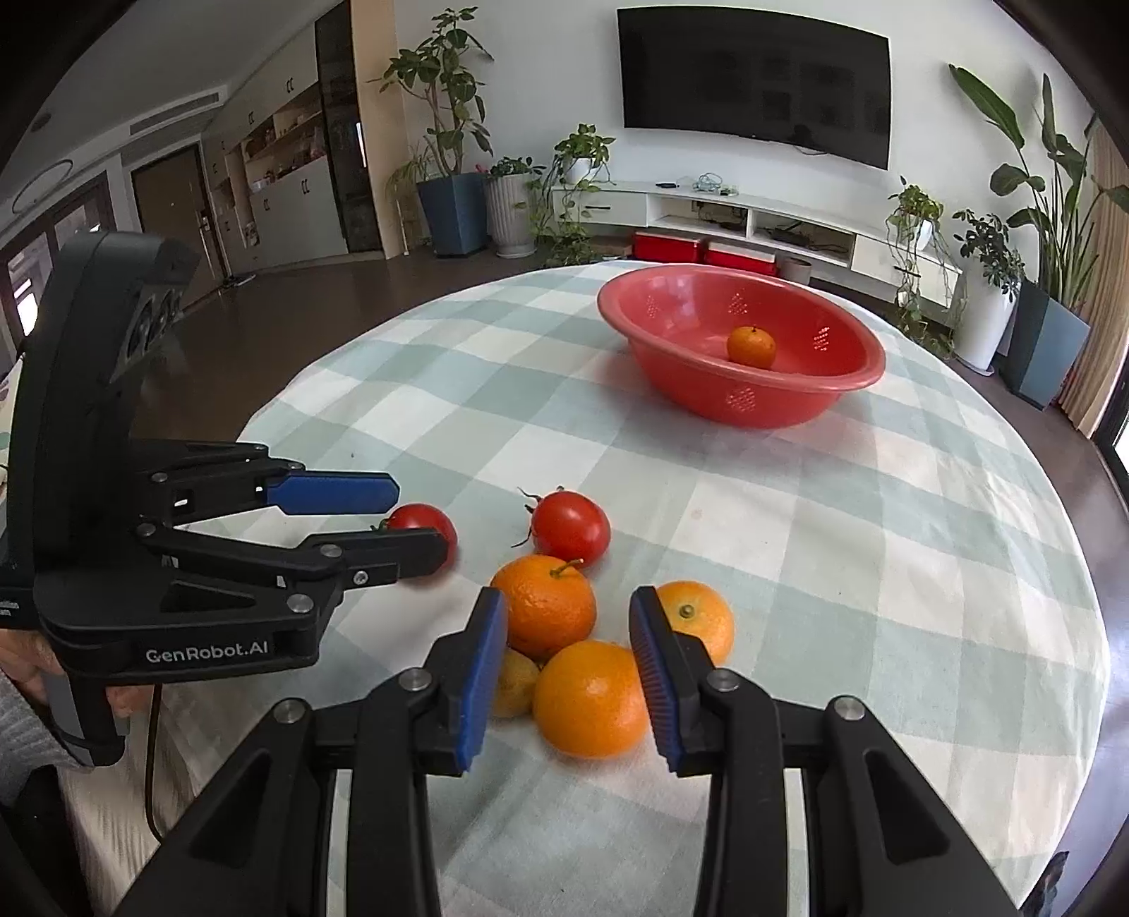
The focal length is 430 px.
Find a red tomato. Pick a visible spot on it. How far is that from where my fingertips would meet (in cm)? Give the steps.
Where the fingertips would meet: at (569, 609), depth ≈ 12.9 cm
Red tomato: at (570, 527), depth ≈ 16.9 cm
Forward = object depth - fingertip depth = 16.9 - 12.9 = 4.0 cm
Right of the fingertips ≈ 0.1 cm
Down from the fingertips ≈ -2.2 cm
Total distance = √(forward² + right² + down²) = √(4.0² + 0.1² + (-2.2)²) = 4.6 cm
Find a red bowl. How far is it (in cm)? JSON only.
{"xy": [676, 313], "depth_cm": 31.8}
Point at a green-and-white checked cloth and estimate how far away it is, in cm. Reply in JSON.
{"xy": [891, 552], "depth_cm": 17.2}
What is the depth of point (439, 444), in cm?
24.9
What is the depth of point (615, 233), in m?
2.080
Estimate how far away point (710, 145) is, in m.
1.555
